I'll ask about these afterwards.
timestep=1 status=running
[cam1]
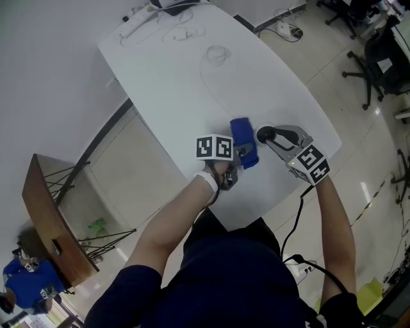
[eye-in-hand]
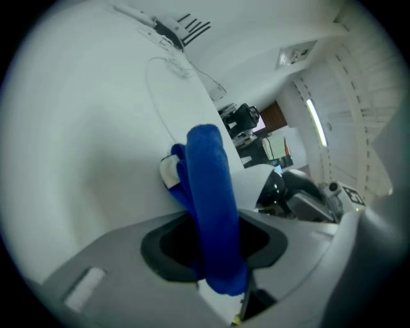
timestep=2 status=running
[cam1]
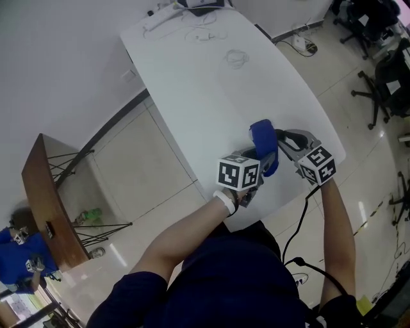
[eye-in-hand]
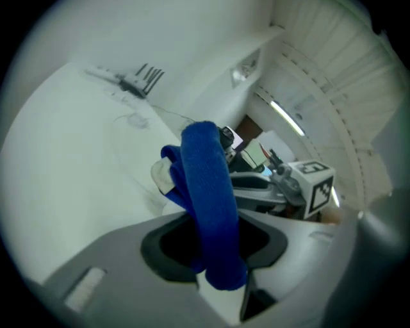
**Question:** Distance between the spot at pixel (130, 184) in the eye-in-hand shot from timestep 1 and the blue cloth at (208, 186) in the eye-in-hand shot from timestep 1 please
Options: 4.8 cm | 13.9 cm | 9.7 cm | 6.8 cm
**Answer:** 6.8 cm

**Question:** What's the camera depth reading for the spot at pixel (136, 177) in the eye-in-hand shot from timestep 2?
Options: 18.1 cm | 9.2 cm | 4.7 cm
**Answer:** 18.1 cm

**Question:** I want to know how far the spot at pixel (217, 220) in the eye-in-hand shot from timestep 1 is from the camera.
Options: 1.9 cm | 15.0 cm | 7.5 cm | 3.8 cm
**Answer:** 7.5 cm

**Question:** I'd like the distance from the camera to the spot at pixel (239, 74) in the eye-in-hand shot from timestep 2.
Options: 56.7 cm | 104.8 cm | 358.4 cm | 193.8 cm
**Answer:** 104.8 cm

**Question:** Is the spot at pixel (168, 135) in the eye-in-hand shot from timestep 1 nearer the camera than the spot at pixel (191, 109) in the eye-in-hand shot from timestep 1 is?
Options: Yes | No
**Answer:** Yes

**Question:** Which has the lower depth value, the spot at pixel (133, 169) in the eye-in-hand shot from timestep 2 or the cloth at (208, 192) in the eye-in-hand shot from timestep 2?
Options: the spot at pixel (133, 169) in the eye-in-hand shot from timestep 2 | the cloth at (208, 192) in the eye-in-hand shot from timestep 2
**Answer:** the cloth at (208, 192) in the eye-in-hand shot from timestep 2

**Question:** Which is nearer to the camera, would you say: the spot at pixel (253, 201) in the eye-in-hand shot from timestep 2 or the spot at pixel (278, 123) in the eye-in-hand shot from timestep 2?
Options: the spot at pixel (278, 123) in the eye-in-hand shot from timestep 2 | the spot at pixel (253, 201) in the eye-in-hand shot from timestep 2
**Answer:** the spot at pixel (253, 201) in the eye-in-hand shot from timestep 2

